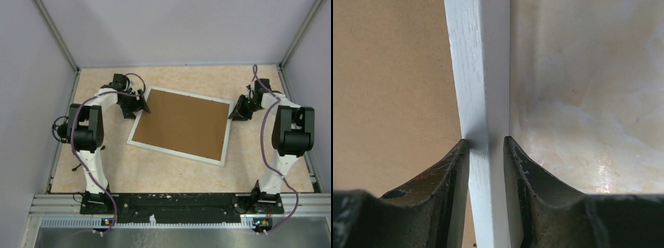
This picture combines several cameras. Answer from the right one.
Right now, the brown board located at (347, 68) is 0.14m from the gripper tips.
